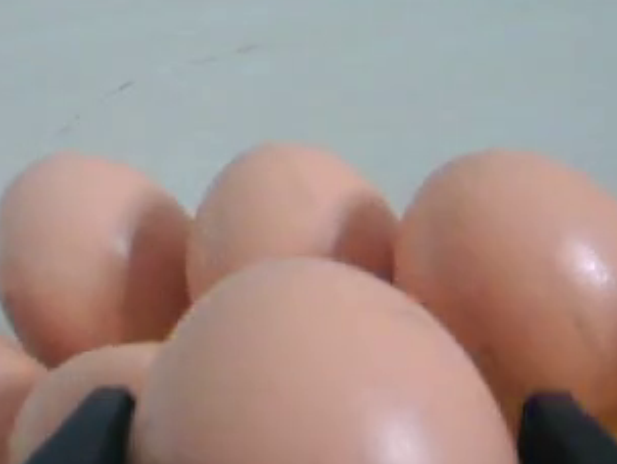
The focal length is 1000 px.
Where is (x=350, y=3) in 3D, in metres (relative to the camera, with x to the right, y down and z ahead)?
(0.015, -0.084, 0.368)

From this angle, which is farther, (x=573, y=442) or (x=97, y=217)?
(x=97, y=217)

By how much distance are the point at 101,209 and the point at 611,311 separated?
0.10 meters

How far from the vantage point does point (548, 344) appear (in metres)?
0.14

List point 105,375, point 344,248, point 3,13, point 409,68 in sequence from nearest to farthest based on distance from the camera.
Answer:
1. point 105,375
2. point 344,248
3. point 409,68
4. point 3,13

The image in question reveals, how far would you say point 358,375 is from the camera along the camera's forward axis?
0.310 ft

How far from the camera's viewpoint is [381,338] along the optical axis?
98 mm

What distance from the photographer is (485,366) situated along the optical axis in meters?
0.15

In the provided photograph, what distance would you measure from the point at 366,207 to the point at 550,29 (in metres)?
0.16

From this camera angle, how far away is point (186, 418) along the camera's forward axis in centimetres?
9.6

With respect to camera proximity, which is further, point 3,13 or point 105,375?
point 3,13

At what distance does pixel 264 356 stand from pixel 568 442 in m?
0.03

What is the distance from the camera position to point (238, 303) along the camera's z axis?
0.338 feet

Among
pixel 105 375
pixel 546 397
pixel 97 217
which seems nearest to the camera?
pixel 546 397

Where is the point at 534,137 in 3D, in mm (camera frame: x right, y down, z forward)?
(61, -25, 270)

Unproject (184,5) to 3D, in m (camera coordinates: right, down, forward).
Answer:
(-0.051, -0.094, 0.416)

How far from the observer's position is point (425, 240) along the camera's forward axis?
153 millimetres

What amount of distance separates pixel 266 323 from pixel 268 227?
71 millimetres

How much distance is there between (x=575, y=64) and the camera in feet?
0.95

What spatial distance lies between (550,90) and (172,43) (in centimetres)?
16.6

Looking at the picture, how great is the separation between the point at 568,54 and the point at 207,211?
6.21 inches

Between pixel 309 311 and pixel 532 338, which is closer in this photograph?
pixel 309 311

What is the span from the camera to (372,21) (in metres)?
0.35
